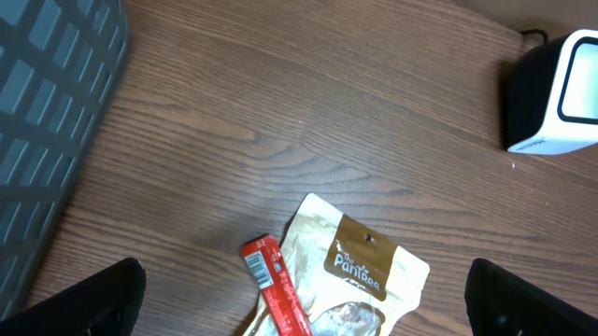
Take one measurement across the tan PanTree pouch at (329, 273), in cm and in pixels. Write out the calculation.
Real span: about 13.8 cm
Opposite edges: (282, 245), (400, 316)
Span in pixels = sqrt((400 - 282)^2 + (316 - 245)^2) = 138 px
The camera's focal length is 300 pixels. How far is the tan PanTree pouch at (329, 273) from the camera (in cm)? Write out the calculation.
Distance = focal length * real span / span in pixels = 300 * 13.8 / 138 = 30.0 cm
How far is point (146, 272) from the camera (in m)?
0.27
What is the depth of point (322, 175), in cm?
31.9
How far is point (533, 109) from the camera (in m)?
0.33
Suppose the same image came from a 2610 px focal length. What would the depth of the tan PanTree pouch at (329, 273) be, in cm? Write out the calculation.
Distance = focal length * real span / span in pixels = 2610 * 13.8 / 138 = 261.0 cm
